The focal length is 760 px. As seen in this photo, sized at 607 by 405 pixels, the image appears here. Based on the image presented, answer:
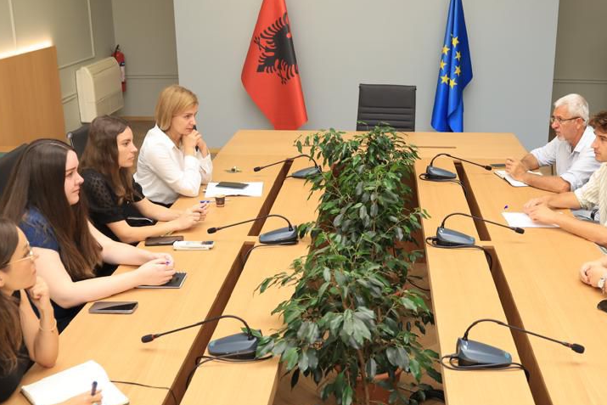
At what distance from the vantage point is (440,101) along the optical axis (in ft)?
22.8

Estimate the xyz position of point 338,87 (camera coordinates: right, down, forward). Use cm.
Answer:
(34, -110, 726)

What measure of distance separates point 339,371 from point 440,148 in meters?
2.99

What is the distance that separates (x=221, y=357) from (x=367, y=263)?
20.5 inches

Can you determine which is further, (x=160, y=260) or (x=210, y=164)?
(x=210, y=164)

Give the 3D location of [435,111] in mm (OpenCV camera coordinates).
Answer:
(1228, -845, 7018)

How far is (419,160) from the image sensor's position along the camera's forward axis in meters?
4.64

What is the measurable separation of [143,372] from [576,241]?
1.97 m

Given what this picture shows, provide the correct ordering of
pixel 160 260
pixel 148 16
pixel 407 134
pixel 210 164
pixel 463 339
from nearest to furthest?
pixel 463 339 → pixel 160 260 → pixel 210 164 → pixel 407 134 → pixel 148 16

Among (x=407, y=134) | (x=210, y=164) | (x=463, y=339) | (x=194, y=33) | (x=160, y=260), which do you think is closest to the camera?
(x=463, y=339)

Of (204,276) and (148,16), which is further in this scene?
(148,16)

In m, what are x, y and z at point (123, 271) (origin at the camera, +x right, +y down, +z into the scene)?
(-0.69, 0.27, 2.98)

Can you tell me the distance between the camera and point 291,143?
5.18 meters

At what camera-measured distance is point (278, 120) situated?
7.20 metres

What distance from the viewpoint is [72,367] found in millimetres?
2254

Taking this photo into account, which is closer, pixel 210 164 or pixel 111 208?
pixel 111 208

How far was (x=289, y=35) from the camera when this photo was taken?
6972 millimetres

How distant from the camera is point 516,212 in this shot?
12.0 feet

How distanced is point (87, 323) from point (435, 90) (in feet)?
17.0

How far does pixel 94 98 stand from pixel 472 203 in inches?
200

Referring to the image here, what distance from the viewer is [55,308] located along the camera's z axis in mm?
2901

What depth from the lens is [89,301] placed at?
2711 millimetres

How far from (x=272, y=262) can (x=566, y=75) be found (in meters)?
6.39
